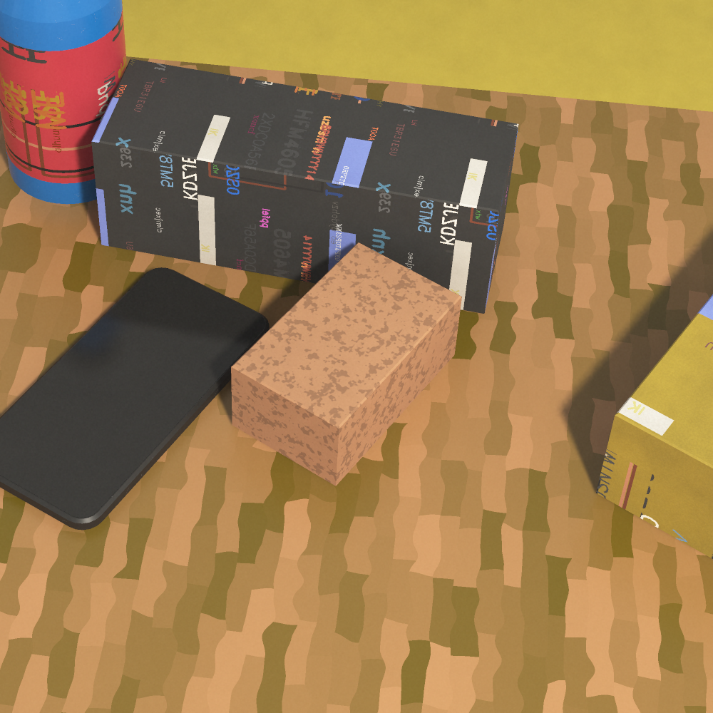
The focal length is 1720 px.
Looking through the camera, the phone at <122, 396> is about 821 mm away.
The z-distance from the camera to pixel <652, 6> is 2423 mm.
The distance separating pixel <306, 484> and the box at <299, 178> is roughly 149 mm.
The box at <299, 178> lies at roughly 834 mm from the camera.
